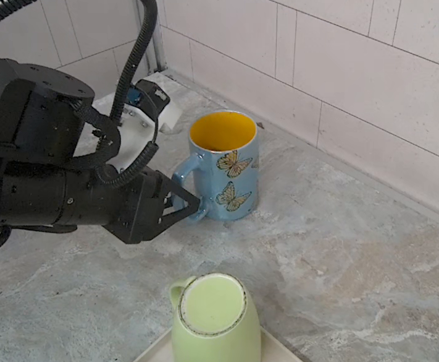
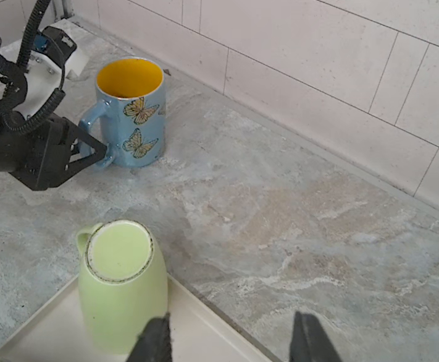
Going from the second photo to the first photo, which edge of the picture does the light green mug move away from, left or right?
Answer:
left
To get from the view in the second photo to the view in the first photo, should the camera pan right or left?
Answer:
left
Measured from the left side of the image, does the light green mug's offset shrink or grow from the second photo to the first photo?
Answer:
grow
